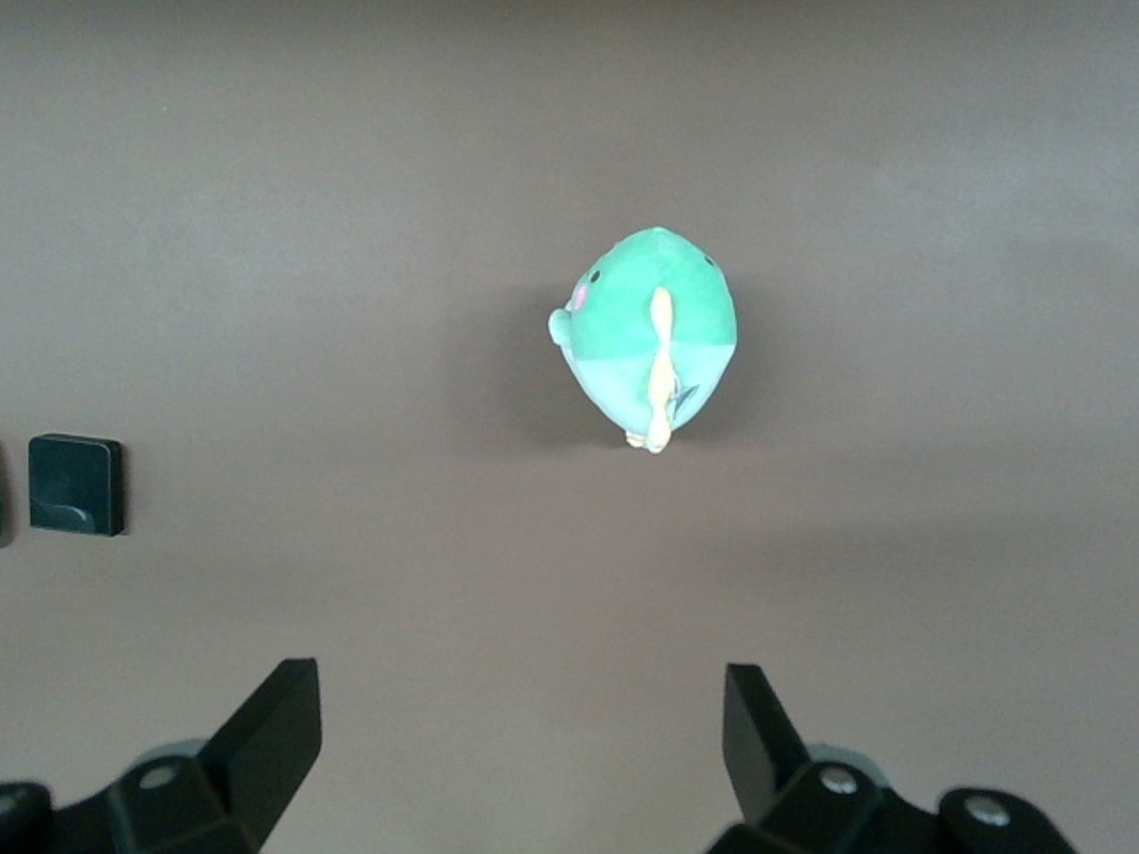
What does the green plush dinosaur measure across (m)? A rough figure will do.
0.10 meters
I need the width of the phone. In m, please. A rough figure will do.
0.08 meters
